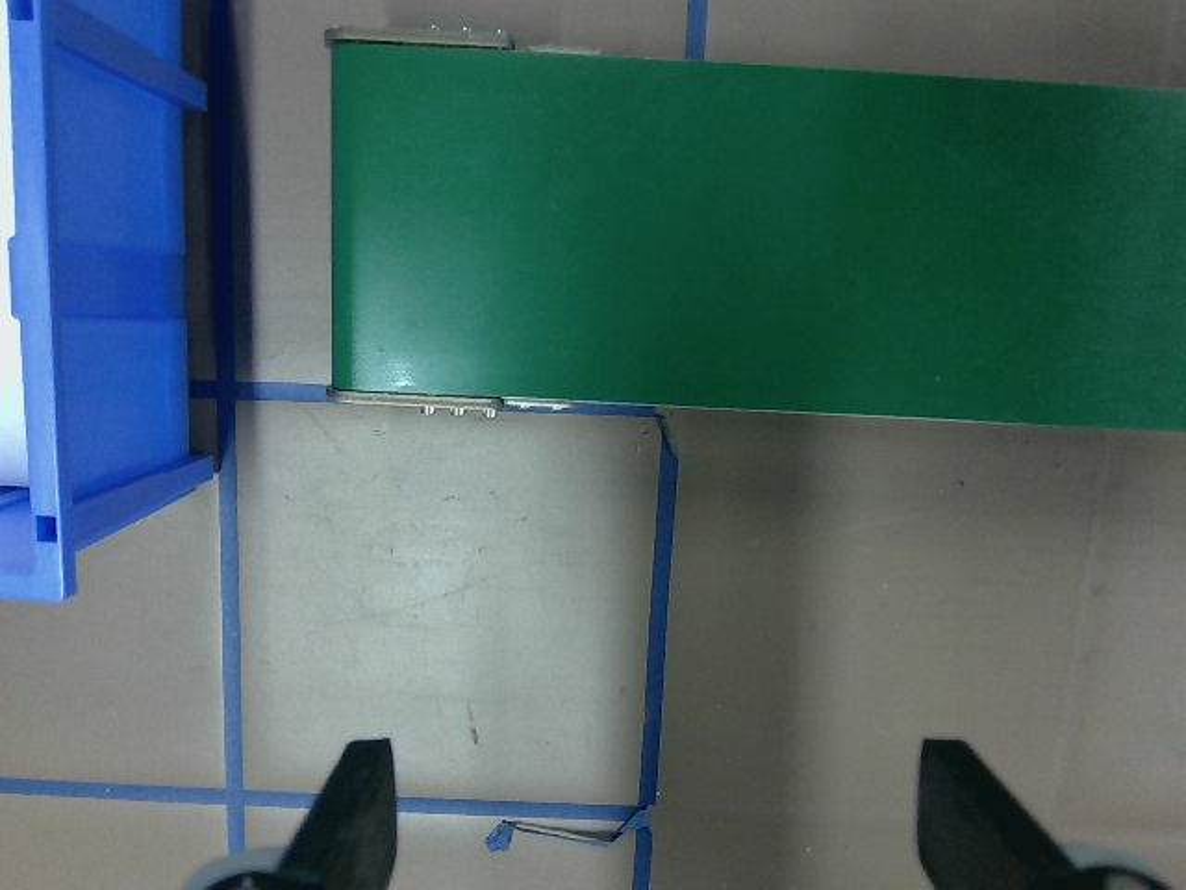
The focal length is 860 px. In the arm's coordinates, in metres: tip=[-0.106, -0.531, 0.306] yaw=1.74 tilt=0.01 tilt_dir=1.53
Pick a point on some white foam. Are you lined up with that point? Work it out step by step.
White foam: pixel (10, 468)
Where the gripper would land: (617, 487)
Gap right in the picture ≈ -0.311 m
Gap up in the picture ≈ 0.021 m
Picture right, in the arm's axes = (cos(yaw), sin(yaw)) = (cos(1.74), sin(1.74)) = (-0.168, 0.986)
Picture up, in the arm's axes = (-sin(yaw), cos(yaw)) = (-0.986, -0.168)
Move = gap right · picture right + gap up · picture up = -0.311 · (-0.168, 0.986) + 0.021 · (-0.986, -0.168) = (0.032, -0.310) m
Target = tip + move = (-0.106, -0.531) + (0.032, -0.310) = (-0.074, -0.841) m
Length of the move = √(0.032² + (-0.310)²) = 0.312 m
Lined up (within 0.02 m)? 0.312 ≥ 0.02, so no
